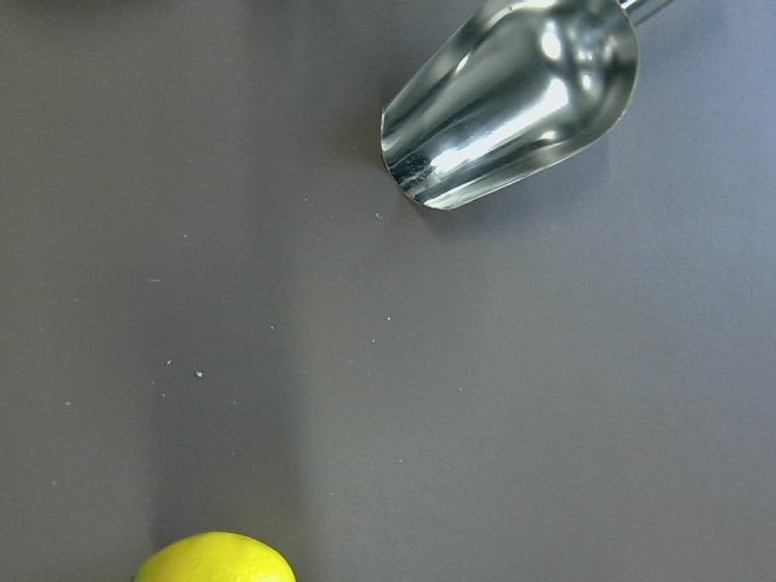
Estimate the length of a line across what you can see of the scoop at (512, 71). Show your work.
Real size ~ 9.5 cm
Endpoints: (466, 23), (584, 146)
Size in pixels = sqrt((584 - 466)**2 + (146 - 23)**2) = 170 px
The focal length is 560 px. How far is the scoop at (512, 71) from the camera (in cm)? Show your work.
Depth = focal length * real size / size in pixels = 560 * 9.5 / 170 = 31.3 cm
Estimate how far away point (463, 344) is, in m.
0.343
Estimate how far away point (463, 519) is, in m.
0.344
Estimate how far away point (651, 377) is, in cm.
34.7
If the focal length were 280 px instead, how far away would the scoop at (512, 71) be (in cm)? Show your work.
Depth = focal length * real size / size in pixels = 280 * 9.5 / 170 = 15.6 cm
